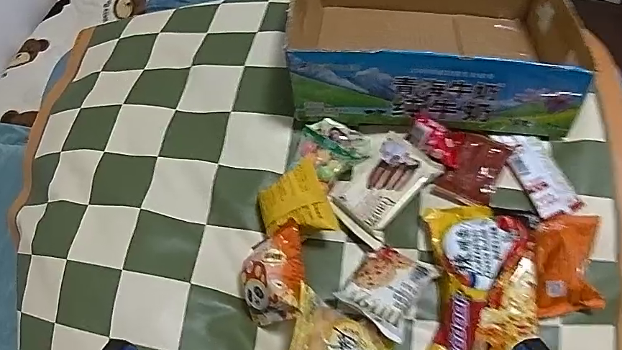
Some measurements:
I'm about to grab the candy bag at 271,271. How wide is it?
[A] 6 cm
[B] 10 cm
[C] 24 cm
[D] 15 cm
A
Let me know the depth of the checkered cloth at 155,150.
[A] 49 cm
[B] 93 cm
A
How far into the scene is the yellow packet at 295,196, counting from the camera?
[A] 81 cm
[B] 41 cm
B
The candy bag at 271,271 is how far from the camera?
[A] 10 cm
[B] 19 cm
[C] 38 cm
C
